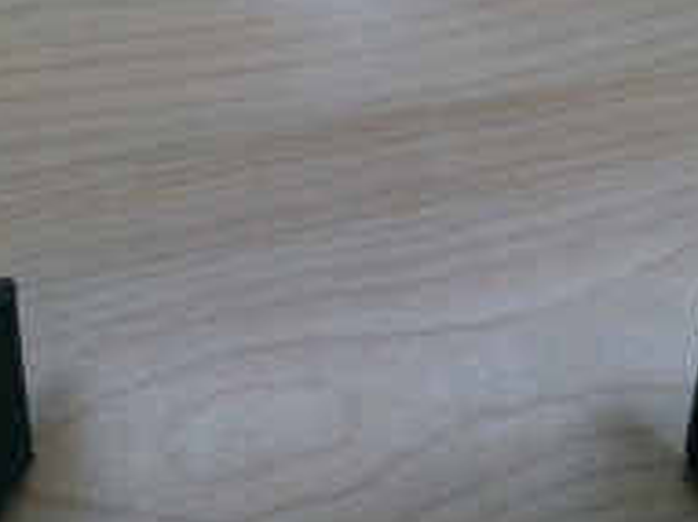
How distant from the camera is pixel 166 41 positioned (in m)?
0.132

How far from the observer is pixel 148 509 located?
0.095 meters

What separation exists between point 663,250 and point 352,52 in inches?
2.27

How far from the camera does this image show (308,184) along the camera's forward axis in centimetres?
12.0

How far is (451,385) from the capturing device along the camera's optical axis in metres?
0.106

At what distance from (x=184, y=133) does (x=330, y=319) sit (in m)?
0.039

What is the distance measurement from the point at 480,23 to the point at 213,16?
0.046 metres

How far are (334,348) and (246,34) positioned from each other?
0.192ft

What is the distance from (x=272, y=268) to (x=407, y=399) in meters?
0.026

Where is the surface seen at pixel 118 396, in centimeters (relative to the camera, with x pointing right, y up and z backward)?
(-3.0, -1.8, -10.1)

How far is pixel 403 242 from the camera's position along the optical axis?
0.116 meters

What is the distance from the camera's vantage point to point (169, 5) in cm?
13.6

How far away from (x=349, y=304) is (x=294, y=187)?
0.021m

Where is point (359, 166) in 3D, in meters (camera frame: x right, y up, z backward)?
(0.001, 0.014, -0.122)

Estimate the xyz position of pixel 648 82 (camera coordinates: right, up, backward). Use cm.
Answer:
(4.9, 2.9, -13.5)

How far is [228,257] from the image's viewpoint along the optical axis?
0.113m

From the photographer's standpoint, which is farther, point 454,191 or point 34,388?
point 454,191

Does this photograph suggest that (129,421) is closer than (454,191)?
Yes

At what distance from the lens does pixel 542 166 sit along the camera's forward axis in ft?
0.409

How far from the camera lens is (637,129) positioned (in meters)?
0.130

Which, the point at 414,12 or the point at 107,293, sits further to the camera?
the point at 414,12
